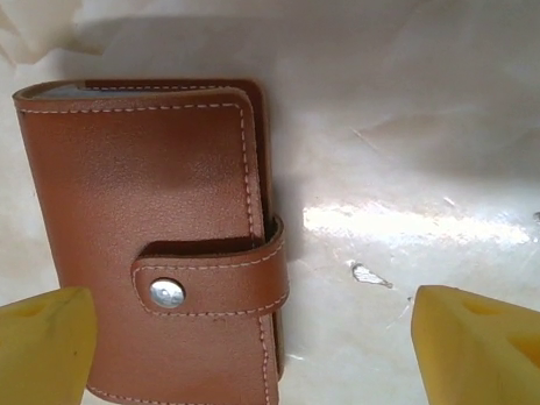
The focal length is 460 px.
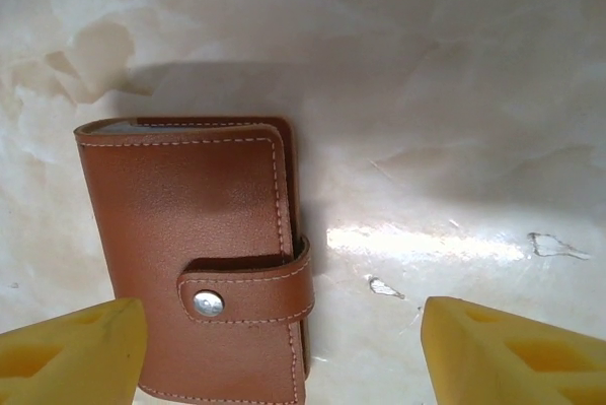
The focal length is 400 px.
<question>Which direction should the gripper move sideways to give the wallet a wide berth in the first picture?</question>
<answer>right</answer>
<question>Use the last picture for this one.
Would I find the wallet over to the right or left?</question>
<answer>left</answer>
